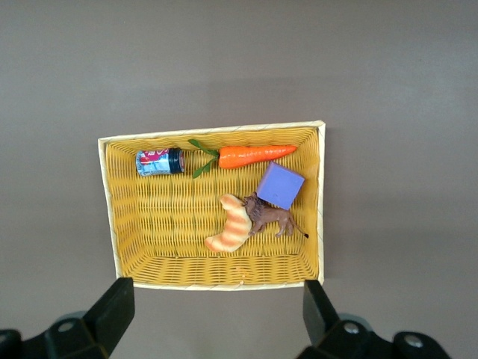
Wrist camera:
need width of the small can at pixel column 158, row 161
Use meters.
0.041 m
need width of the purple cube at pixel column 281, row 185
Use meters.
0.068 m
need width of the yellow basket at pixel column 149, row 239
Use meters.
0.382 m
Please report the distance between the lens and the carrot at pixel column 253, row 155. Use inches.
20.5 in
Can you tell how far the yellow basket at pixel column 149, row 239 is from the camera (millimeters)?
594 mm
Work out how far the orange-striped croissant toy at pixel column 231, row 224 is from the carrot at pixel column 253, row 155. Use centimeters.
13.5 cm
